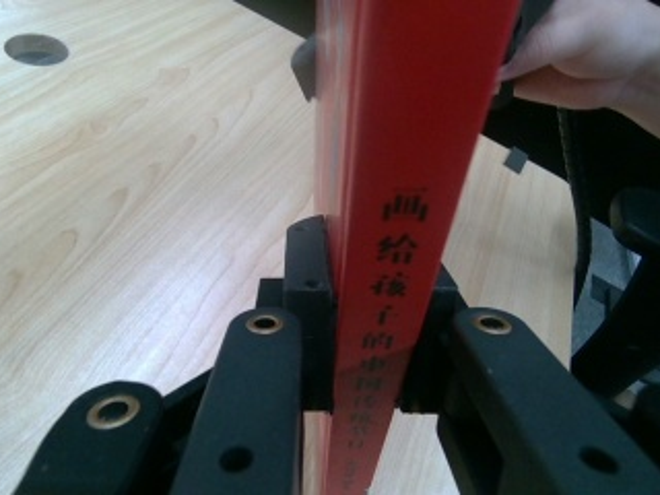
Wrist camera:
the spot at pixel (217, 166)/the spot at pixel (283, 108) closer to camera: spot at pixel (217, 166)
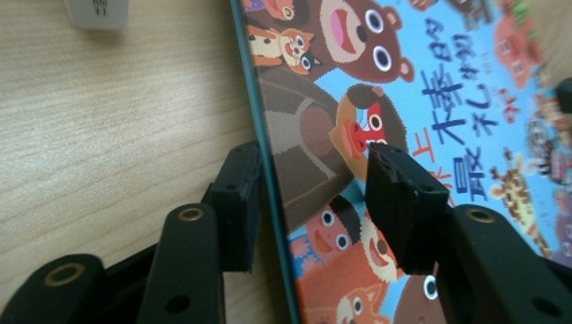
the spot at pixel (529, 88)/the spot at pixel (329, 238) closer to camera: spot at pixel (329, 238)
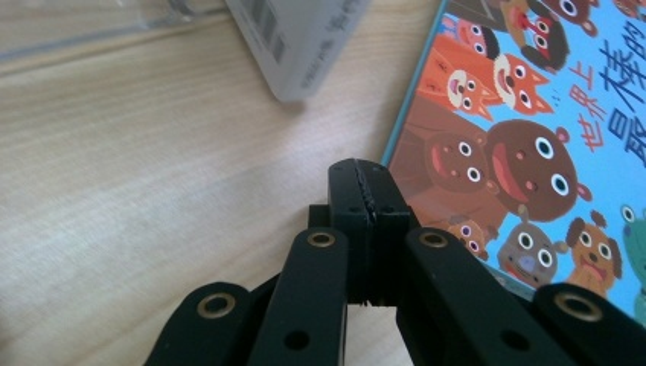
the spot at pixel (221, 298)/the spot at pixel (174, 116) closer to camera: spot at pixel (221, 298)
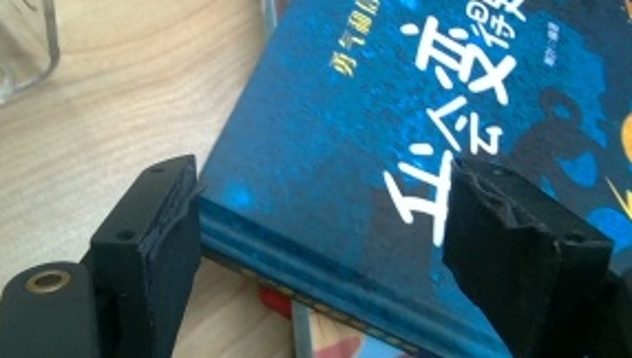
the spot at pixel (36, 319)/the spot at pixel (16, 98) closer to camera: spot at pixel (36, 319)
